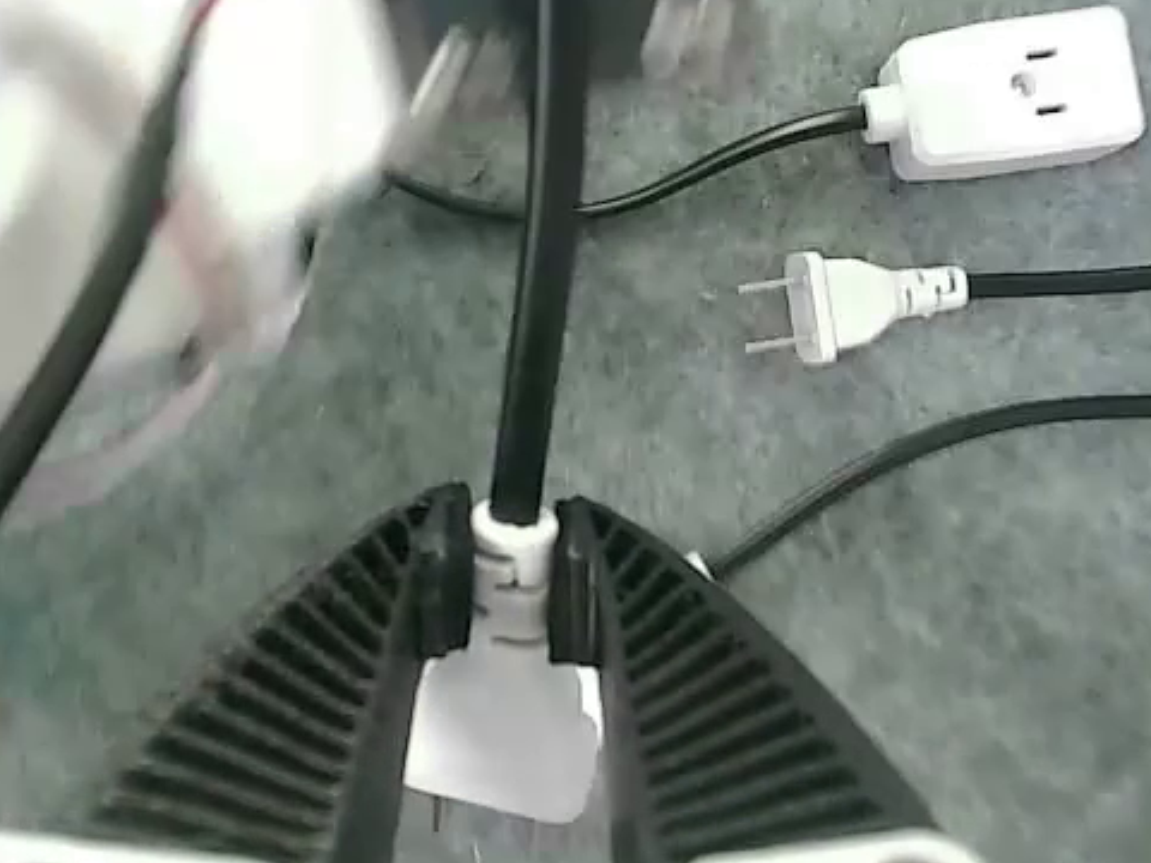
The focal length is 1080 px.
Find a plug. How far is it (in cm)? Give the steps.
Location: (1020, 94)
Edges: (868, 115), (1134, 79)
Apparent size = sqrt((1134 - 868)^2 + (115 - 79)^2) = 268 px
Real size: about 5.6 cm
Distance from the camera = focal length * real size / apparent size = 1080 * 5.6 / 268 = 22.6 cm
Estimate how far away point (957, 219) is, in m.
0.246
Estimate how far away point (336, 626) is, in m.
0.106
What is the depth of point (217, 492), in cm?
23.5
